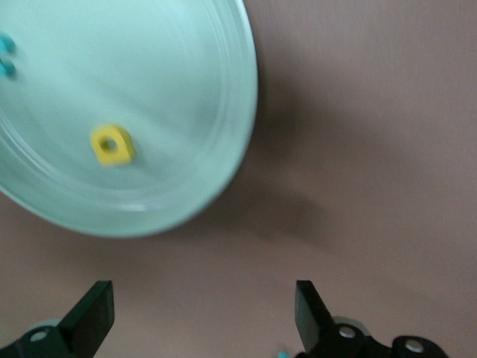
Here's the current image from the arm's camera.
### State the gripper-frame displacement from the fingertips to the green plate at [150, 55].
Left 3.2 cm, up 12.7 cm, forward 2.4 cm

